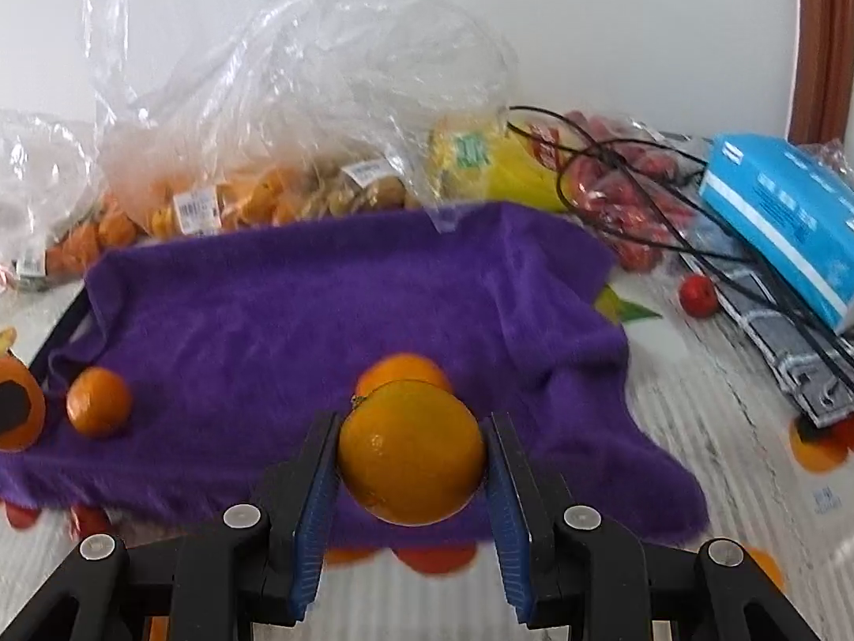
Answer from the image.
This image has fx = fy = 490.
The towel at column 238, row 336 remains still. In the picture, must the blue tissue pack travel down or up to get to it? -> down
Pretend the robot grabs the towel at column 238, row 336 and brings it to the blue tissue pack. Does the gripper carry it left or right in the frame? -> right
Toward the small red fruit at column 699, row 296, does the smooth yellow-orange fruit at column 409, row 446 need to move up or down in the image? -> up
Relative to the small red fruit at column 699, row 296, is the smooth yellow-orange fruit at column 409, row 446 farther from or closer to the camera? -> closer
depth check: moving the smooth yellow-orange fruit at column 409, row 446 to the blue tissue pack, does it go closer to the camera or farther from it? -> farther
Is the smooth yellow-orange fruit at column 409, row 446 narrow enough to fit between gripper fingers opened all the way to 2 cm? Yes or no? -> no
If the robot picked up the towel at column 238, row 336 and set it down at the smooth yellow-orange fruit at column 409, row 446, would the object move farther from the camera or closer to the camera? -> closer
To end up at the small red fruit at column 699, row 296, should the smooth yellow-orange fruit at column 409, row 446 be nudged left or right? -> right
